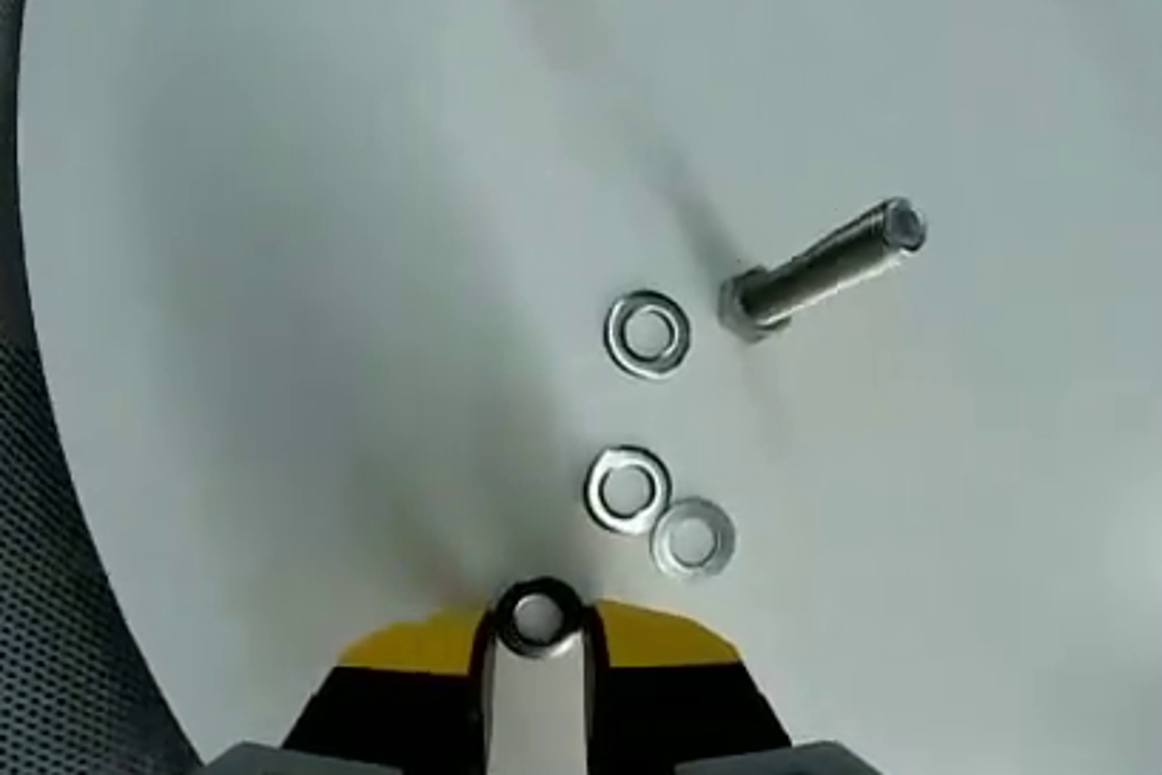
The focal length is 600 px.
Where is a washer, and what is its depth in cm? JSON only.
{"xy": [622, 460], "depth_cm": 13.2}
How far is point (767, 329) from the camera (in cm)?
13.6
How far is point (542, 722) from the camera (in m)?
0.12
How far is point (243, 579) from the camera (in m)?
0.13
